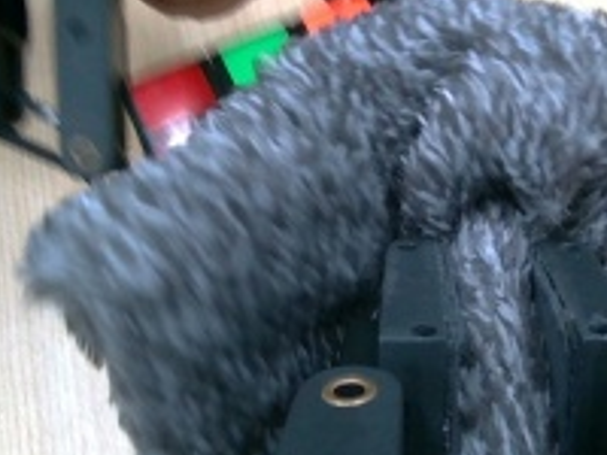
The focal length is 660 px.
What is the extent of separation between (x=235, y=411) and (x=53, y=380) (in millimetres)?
143

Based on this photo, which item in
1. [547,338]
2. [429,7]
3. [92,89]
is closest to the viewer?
[547,338]

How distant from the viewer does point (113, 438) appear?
20.6 centimetres

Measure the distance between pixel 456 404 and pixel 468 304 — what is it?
0.046 ft

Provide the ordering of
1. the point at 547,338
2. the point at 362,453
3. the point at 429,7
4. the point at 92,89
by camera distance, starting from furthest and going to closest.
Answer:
the point at 92,89
the point at 429,7
the point at 547,338
the point at 362,453

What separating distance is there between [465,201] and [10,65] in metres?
0.096

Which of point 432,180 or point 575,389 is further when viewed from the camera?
point 432,180

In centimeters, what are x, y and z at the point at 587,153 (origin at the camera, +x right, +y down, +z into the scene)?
(4.1, -1.1, 8.9)

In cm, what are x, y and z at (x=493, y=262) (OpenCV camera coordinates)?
(2.6, 0.5, 8.8)

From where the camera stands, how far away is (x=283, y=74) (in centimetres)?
10.0

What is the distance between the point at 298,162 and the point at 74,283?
0.033 m

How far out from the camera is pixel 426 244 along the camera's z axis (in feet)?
0.310

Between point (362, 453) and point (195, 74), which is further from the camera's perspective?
point (195, 74)

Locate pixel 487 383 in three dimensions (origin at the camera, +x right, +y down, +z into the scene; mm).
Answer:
(23, 20, 80)

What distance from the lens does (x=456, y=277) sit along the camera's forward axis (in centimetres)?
8.9

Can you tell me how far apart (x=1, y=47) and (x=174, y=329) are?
7.7cm

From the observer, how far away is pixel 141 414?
0.094m

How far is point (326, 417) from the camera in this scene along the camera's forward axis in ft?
0.216

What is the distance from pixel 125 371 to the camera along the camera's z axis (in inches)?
3.67

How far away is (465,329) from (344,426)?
0.027 meters

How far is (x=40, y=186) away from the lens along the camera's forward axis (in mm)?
267

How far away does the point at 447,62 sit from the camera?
101mm

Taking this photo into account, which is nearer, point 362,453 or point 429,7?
point 362,453
